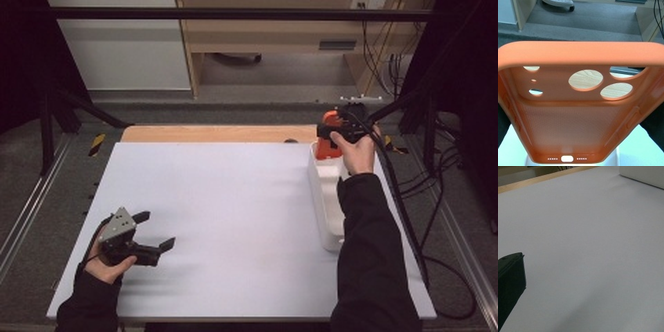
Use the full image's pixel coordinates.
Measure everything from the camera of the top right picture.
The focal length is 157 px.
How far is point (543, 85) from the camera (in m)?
0.072
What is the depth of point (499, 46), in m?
1.373
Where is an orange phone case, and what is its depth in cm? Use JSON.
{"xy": [583, 101], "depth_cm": 8.2}
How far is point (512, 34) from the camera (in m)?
1.462
